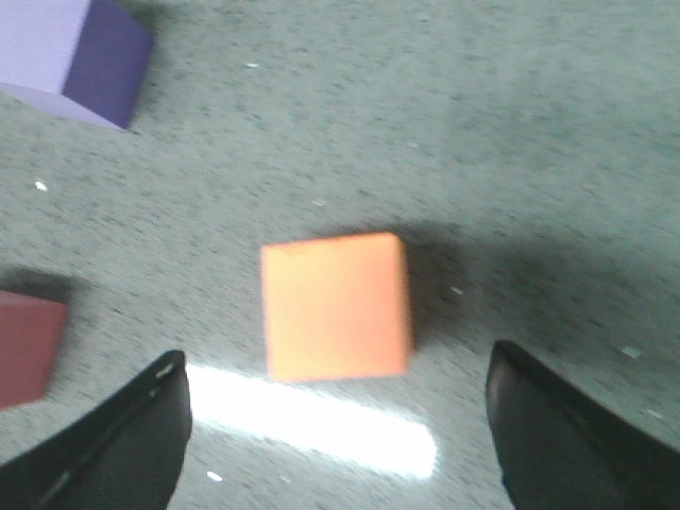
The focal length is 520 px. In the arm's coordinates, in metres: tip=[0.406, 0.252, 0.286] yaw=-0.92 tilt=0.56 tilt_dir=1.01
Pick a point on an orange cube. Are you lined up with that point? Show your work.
Orange cube: pixel (336, 291)
Going straight down, the gripper lands at: (404, 358)
Error right in the image ≈ -0.028 m
Error up in the image ≈ 0.029 m
Image right, in the arm's axes = (cos(yaw), sin(yaw)) = (cos(-0.92), sin(-0.92)) = (0.606, -0.796)
Image up, in the arm's axes = (-sin(yaw), cos(yaw)) = (0.796, 0.606)
Move = error right × image right + error up × image up = -0.028 × (0.606, -0.796) + 0.029 × (0.796, 0.606) = (0.006, 0.040) m
Goal = tip + move = (0.406, 0.252) + (0.006, 0.040) = (0.412, 0.292) m
Distance to move = √(0.006² + 0.040²) = 0.040 m
Lined up (within 0.02 m)? 0.040 ≥ 0.02, so no
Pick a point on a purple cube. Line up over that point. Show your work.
Purple cube: pixel (74, 55)
Going straight down, the gripper lands at: (404, 358)
Error right in the image ≈ -0.157 m
Error up in the image ≈ 0.152 m
Image right, in the arm's axes = (cos(yaw), sin(yaw)) = (cos(-0.92), sin(-0.92)) = (0.606, -0.796)
Image up, in the arm's axes = (-sin(yaw), cos(yaw)) = (0.796, 0.606)
Move = error right × image right + error up × image up = -0.157 × (0.606, -0.796) + 0.152 × (0.796, 0.606) = (0.026, 0.217) m
Goal = tip + move = (0.406, 0.252) + (0.026, 0.217) = (0.432, 0.469) m
Distance to move = √(0.026² + 0.217²) = 0.219 m
Lined up before moving (within 0.02 m)? 0.219 ≥ 0.02, so no
